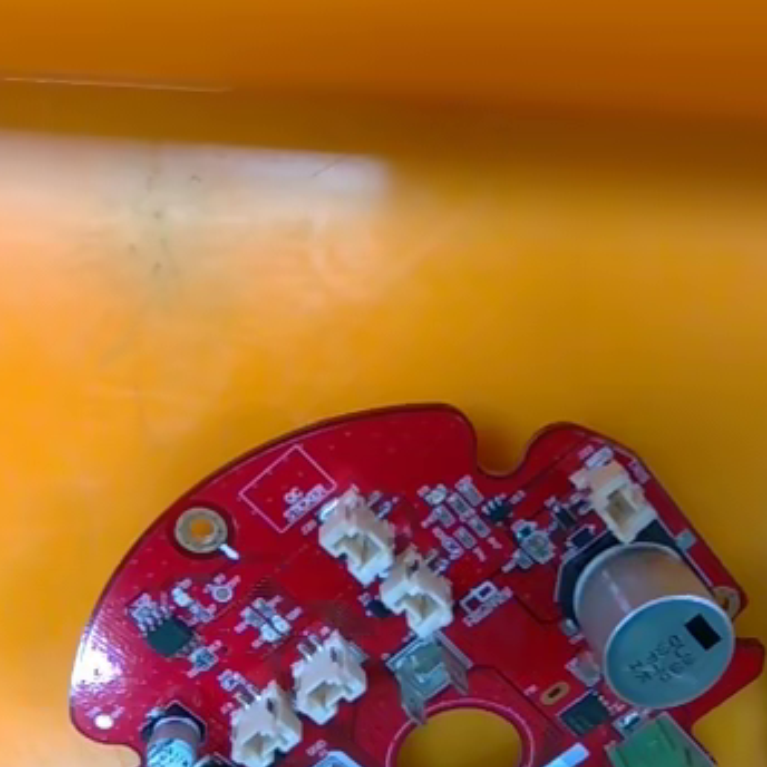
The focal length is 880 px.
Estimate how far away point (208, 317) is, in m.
0.112
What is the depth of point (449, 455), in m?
0.109
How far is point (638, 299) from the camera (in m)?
0.113
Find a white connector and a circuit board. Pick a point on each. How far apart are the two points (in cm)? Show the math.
White connector: at (366, 545), depth ≈ 10.8 cm
Circuit board: at (237, 585), depth ≈ 11.5 cm
Gap in the image plane ≈ 1.8 cm
Depth gap = 11.5 - 10.8 = 0.7 cm
Straight-line distance = √(gap in the image plane² + depth gap²) = √(1.8² + 0.7²) = 1.9 cm
